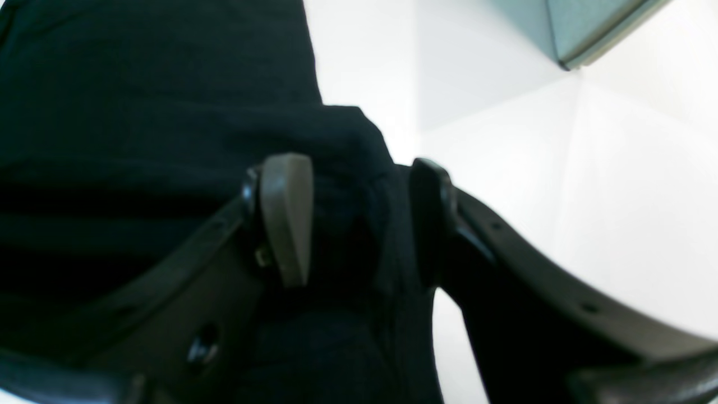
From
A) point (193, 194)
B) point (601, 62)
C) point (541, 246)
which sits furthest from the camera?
point (601, 62)

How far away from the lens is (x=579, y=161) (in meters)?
0.246

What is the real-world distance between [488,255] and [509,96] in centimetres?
22.1

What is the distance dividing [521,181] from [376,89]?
125 mm

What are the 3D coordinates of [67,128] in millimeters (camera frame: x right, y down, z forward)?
(-142, -36, 147)

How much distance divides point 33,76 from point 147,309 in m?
0.179

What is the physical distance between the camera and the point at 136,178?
0.141 meters

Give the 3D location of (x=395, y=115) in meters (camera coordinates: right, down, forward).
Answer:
(0.025, -0.060, 0.213)

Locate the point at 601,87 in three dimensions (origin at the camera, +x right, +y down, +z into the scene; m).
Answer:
(0.223, -0.106, 0.281)

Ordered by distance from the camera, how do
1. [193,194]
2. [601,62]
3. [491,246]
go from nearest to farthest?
[491,246]
[193,194]
[601,62]

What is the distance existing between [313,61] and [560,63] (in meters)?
0.225

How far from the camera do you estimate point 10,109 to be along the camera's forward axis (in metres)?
0.146

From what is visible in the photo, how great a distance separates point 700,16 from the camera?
0.377m

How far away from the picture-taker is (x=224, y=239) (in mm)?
76

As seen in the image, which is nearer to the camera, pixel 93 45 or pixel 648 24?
pixel 93 45

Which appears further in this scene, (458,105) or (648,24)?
(648,24)

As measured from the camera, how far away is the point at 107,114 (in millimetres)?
153

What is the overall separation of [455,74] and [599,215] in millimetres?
155

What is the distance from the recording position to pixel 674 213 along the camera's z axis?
25.8 cm

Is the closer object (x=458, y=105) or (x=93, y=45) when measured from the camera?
(x=93, y=45)

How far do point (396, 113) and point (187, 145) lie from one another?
0.431 feet

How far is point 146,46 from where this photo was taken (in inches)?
6.59

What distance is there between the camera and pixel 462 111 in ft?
0.753
